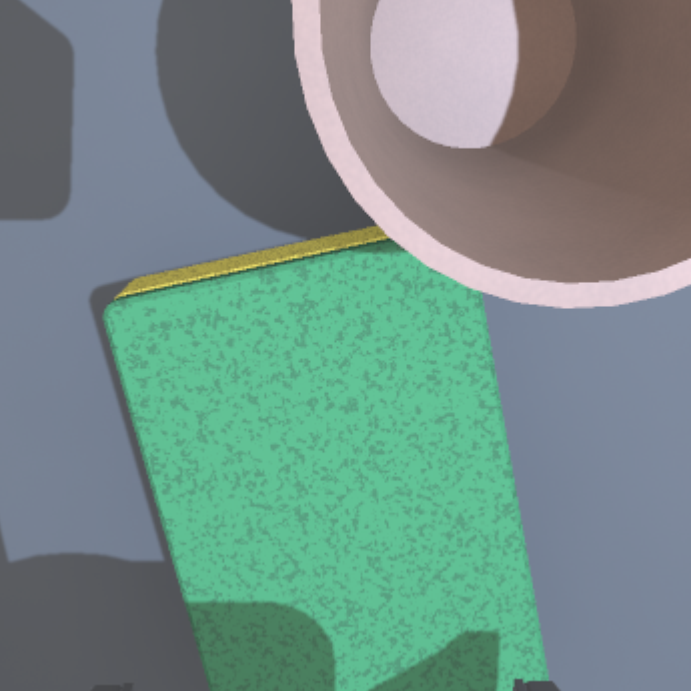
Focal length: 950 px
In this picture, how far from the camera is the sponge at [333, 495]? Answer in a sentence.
The camera sees the sponge at [333, 495] at a depth of 19.2 cm.

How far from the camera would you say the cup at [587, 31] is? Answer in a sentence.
The cup at [587, 31] appears at a camera distance of 18.5 cm.

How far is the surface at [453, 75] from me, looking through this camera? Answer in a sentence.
Seen from the camera, the surface at [453, 75] lies at a depth of 19.2 cm.

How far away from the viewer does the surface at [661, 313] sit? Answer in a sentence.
The surface at [661, 313] appears at a camera distance of 21.1 cm.

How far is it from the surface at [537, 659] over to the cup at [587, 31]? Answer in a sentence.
Between the surface at [537, 659] and the cup at [587, 31], the distance is 12.8 cm.

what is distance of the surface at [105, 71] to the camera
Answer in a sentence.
From the viewpoint of this photo, the surface at [105, 71] is 19.4 cm away.

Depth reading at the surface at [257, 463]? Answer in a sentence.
The camera's distance to the surface at [257, 463] comes out to 19.0 cm.

